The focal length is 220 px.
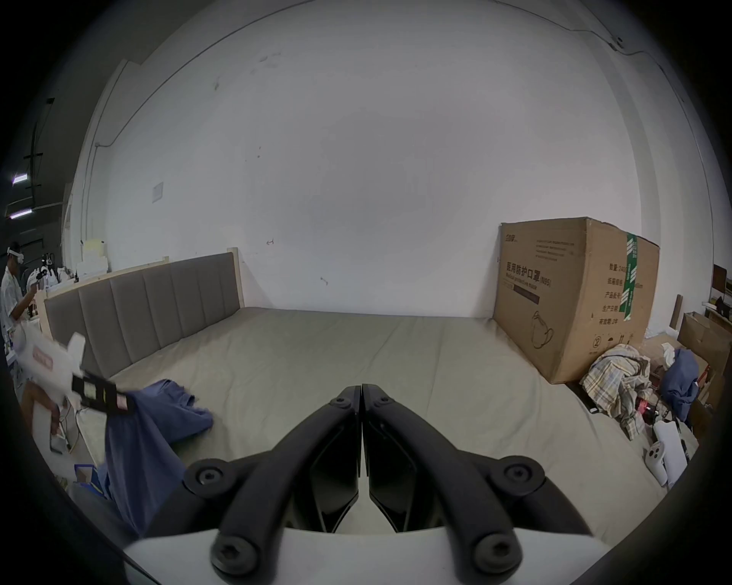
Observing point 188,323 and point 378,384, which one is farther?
point 188,323

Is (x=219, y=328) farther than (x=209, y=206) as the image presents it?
No

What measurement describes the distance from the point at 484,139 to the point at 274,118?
1218 mm

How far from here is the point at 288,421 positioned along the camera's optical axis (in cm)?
42.2

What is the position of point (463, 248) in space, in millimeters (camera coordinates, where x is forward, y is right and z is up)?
(997, 485, 225)

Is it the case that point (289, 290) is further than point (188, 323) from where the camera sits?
Yes

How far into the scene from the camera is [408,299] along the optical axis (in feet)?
3.642

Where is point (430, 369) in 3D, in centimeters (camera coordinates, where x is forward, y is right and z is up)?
(62.9, 19.9, -23.6)

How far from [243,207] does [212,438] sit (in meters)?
1.256

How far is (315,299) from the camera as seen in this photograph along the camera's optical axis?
1.202 meters

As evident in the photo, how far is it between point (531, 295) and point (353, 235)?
85.6cm

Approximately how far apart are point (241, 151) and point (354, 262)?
1063 millimetres

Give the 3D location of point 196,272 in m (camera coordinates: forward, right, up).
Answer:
(0.887, -0.865, 0.108)

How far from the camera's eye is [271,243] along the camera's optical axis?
1.166 metres

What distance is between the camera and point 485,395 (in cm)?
48.6

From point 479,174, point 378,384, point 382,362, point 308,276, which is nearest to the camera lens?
point 378,384

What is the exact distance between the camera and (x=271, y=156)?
103.5cm

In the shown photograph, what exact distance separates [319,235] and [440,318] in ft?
2.493

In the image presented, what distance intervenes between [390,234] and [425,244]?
7.11 inches

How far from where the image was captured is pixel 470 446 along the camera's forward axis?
33.5 centimetres

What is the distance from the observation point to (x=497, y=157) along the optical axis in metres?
0.836

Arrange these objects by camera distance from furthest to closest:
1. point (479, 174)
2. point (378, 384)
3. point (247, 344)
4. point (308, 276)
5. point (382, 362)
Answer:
point (308, 276) > point (479, 174) > point (247, 344) > point (382, 362) > point (378, 384)

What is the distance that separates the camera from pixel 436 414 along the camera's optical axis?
1.446ft
